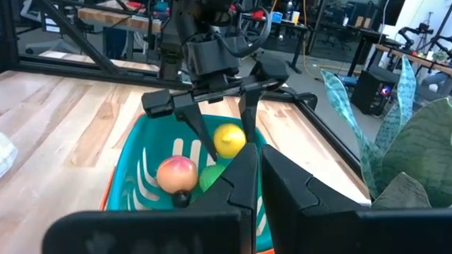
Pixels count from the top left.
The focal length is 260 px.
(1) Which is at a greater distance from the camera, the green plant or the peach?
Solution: peach
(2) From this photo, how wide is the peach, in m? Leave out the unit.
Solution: 0.065
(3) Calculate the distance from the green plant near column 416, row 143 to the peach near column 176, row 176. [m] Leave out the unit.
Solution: 0.308
